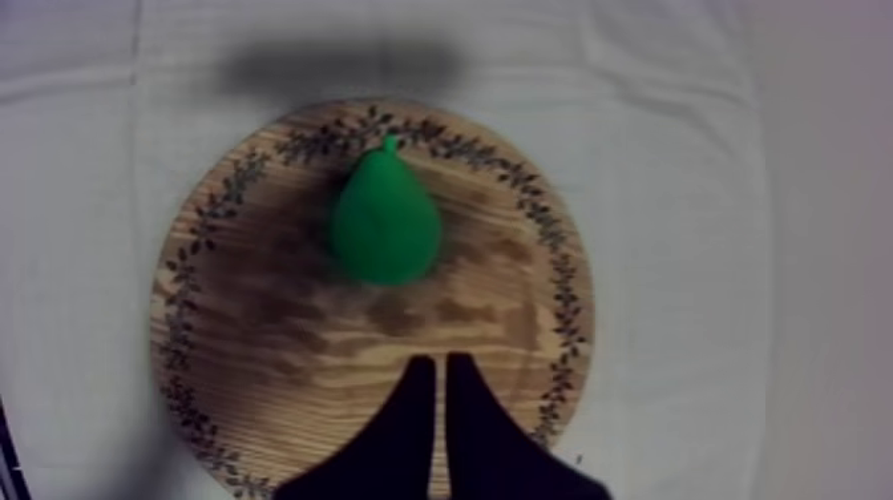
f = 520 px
Operator: For someone standing in front of the camera and facing it, is the round wooden board seen at 286,341 to their right or left?
Robot: right
Operator: If the robot kept only the right half of the image, would the part of the round wooden board seen at 286,341 still be visible?
Robot: no
